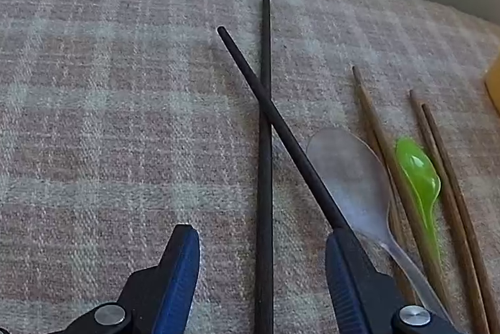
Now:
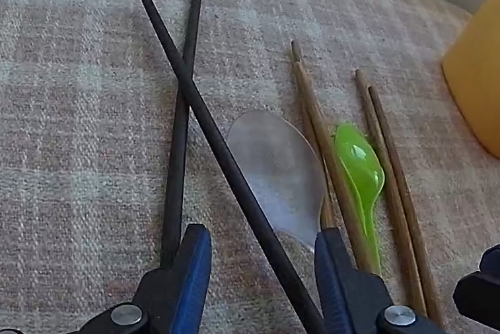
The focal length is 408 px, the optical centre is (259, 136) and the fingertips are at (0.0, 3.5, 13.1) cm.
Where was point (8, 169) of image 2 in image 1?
[115, 183]
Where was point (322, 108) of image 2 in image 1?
[383, 125]
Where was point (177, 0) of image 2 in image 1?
[248, 33]
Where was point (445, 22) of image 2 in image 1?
[487, 42]
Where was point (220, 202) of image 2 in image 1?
[303, 207]
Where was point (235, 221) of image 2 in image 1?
[317, 223]
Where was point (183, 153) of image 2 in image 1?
[270, 166]
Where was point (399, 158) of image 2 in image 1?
[453, 166]
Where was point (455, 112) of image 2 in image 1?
[499, 124]
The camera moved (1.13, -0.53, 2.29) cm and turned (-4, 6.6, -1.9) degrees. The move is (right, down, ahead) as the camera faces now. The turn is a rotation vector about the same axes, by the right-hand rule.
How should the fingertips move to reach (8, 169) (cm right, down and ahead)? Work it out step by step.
In image 1: (115, 183)
Lens distortion: too large to triangulate
Estimated depth ≈ 11.2 cm
Right of the camera ≈ -8.0 cm
Down from the camera ≈ 1.0 cm
From the fingertips = (right, down, depth) - fingertips = (-8.0, 1.0, 11.2) - (0.0, 3.5, 13.1) = (-8.0, -2.5, -1.9) cm
Between the fingers? no
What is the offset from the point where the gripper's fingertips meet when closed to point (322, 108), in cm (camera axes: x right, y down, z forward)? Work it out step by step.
In image 1: (383, 125)
Lens distortion: too large to triangulate
Estimated depth ≈ 18.1 cm
Right of the camera = (x - centre x) * depth / focal length = (322 - 259) * 18.1 / 408 = 2.8 cm
Down from the camera = (y - centre y) * depth / focal length = (108 - 136) * 18.1 / 408 = -1.2 cm
From the fingertips = (right, down, depth) - fingertips = (2.8, -1.2, 18.1) - (0.0, 3.5, 13.1) = (2.8, -4.7, 5.0) cm
Between the fingers? no
